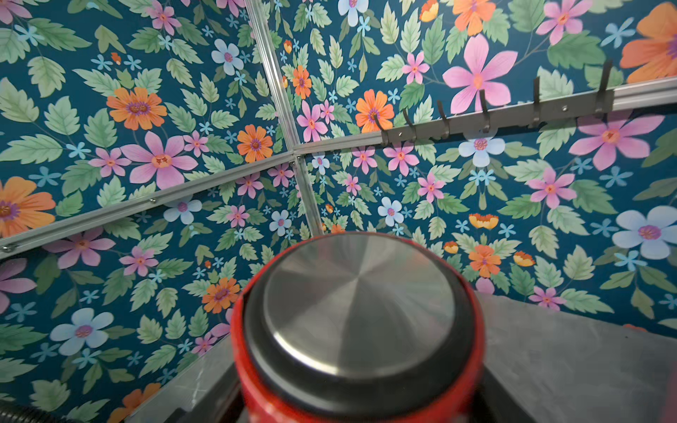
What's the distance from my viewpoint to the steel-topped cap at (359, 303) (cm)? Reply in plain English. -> Looking through the camera, the steel-topped cap at (359, 303) is about 5.8 cm away.
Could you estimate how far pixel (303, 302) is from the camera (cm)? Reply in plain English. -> Seen from the camera, pixel (303, 302) lies at a depth of 5.9 cm.
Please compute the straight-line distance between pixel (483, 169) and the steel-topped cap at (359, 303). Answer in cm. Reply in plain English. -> As the crow flies, pixel (483, 169) to the steel-topped cap at (359, 303) is 54.7 cm.
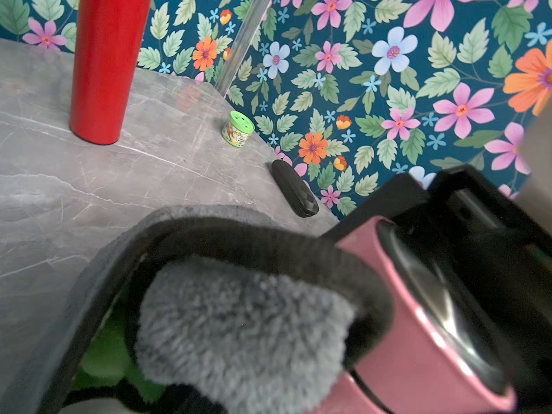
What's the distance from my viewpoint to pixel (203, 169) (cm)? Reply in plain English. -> Looking through the camera, pixel (203, 169) is about 42.4 cm away.
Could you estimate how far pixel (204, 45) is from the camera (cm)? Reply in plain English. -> Seen from the camera, pixel (204, 45) lies at a depth of 63.9 cm.
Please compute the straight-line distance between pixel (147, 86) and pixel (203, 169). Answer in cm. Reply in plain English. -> As the crow flies, pixel (147, 86) to pixel (203, 169) is 24.8 cm.
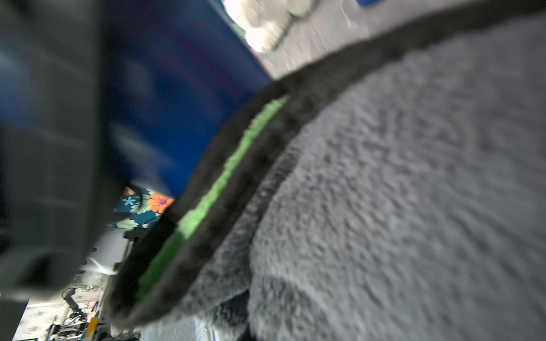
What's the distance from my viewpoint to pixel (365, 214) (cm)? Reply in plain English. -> Looking through the camera, pixel (365, 214) is about 6.1 cm away.
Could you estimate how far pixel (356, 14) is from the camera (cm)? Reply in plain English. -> Seen from the camera, pixel (356, 14) lies at a depth of 26.8 cm.
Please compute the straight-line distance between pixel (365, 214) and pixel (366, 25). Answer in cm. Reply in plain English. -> As the crow flies, pixel (365, 214) to pixel (366, 25) is 27.5 cm.
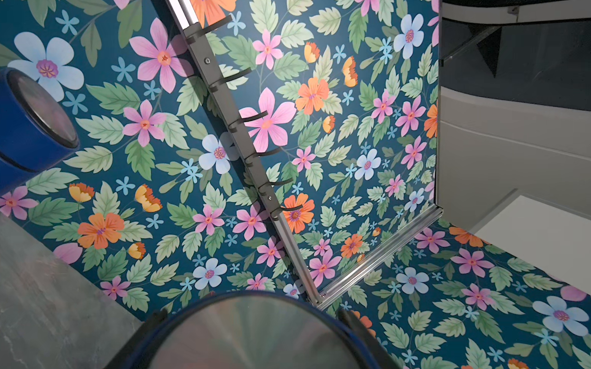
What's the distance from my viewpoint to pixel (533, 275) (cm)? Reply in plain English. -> Looking through the camera, pixel (533, 275) is about 88.3 cm away.
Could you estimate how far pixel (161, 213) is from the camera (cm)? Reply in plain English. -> Seen from the camera, pixel (161, 213) lies at a depth of 49.7 cm.
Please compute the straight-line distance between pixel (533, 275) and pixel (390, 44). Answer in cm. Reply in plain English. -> As the crow flies, pixel (533, 275) to pixel (390, 44) is 77.7 cm.
